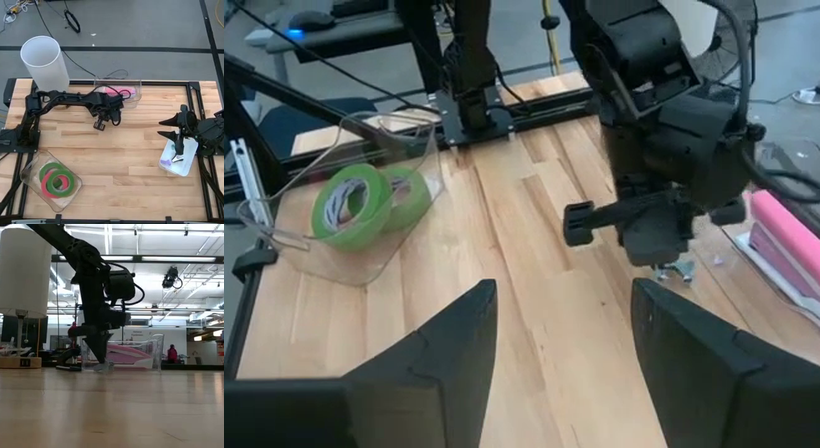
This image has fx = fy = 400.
sensor-to-pink stapler near (814, 254) distance:
41.4 centimetres.
required lateral move for the pink stapler near (814, 254):
Right.
